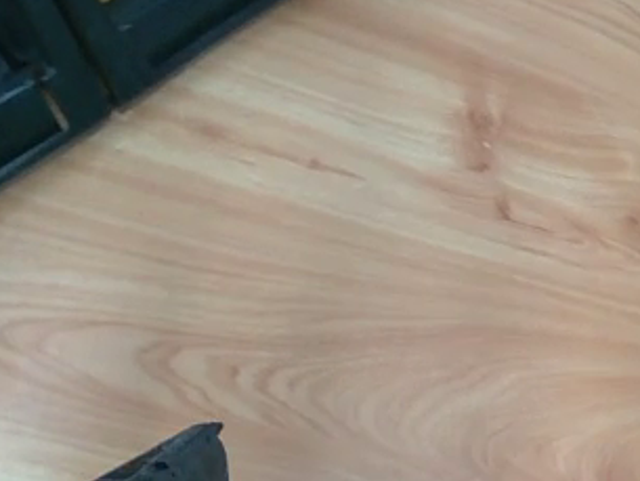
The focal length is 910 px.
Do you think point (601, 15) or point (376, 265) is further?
point (601, 15)

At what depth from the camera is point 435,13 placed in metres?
0.367

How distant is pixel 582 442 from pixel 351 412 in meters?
0.096

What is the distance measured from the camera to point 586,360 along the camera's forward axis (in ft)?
1.160

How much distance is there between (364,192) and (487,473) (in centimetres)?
11.6

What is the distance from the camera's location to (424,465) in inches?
13.04

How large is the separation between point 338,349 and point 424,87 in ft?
0.356

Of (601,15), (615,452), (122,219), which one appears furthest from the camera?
(601,15)

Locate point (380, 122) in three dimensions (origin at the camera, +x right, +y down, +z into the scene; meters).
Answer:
(0.025, -0.044, 0.353)

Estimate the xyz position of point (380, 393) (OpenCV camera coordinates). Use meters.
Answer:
(0.023, 0.056, 0.333)

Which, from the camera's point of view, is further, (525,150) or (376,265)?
(525,150)

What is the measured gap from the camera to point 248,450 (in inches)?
12.56

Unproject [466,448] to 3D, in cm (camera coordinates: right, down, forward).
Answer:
(5.6, 7.9, 33.6)

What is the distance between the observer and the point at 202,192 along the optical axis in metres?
0.333

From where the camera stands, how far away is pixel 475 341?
34.5 cm

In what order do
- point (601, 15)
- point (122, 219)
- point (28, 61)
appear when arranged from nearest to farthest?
point (28, 61), point (122, 219), point (601, 15)

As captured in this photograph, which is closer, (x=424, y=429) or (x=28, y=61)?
(x=28, y=61)

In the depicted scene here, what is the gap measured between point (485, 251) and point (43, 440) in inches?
6.71

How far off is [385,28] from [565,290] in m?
0.125

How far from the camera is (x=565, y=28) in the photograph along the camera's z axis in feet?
1.246

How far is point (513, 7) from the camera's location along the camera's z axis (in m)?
0.376

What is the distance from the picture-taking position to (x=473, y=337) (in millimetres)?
345

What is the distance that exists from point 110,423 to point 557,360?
16.7cm
